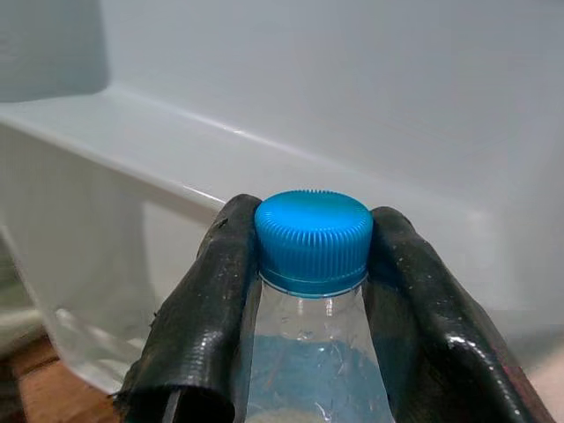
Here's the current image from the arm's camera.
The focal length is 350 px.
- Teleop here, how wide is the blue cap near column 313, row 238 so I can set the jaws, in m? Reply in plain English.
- Width-wise, the blue cap near column 313, row 238 comes in at 0.026m.
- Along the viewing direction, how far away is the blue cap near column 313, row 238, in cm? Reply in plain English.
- The distance from the camera to the blue cap near column 313, row 238 is 7.6cm.
